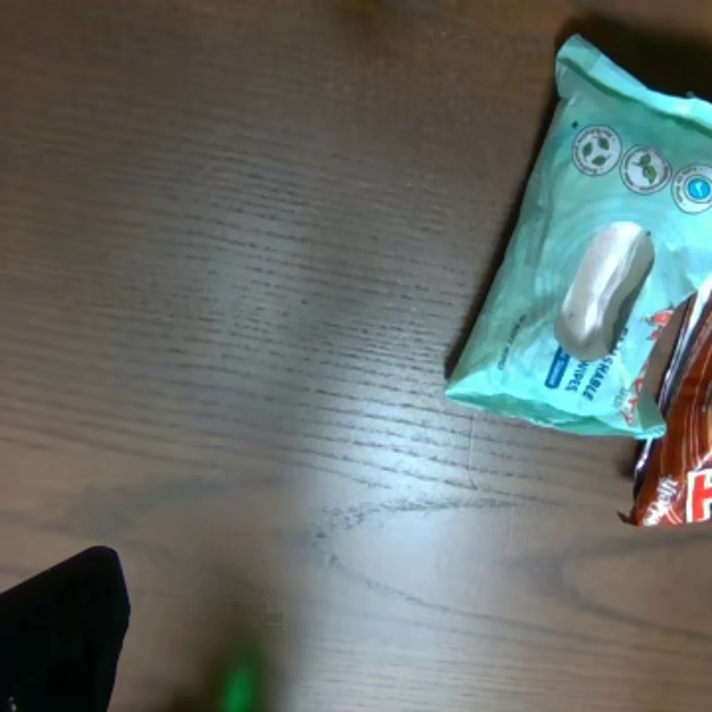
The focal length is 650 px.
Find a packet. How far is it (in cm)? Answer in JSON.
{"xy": [661, 178], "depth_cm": 17.8}
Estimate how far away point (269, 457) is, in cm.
26.5
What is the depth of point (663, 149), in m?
0.18
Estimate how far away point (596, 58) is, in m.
0.18
